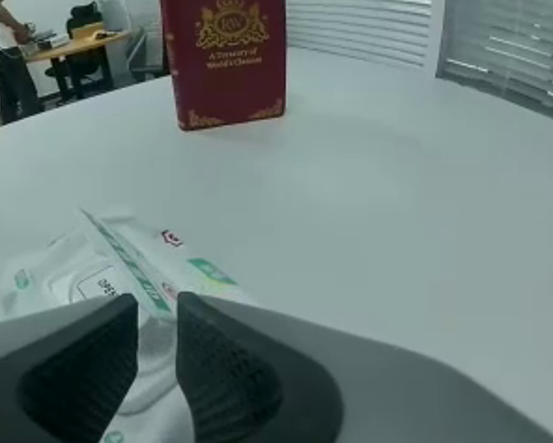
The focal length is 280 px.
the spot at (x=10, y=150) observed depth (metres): 0.310
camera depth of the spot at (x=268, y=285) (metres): 0.202
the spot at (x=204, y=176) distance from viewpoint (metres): 0.291
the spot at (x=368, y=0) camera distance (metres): 0.607
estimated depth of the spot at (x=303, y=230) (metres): 0.243
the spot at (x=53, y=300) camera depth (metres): 0.127
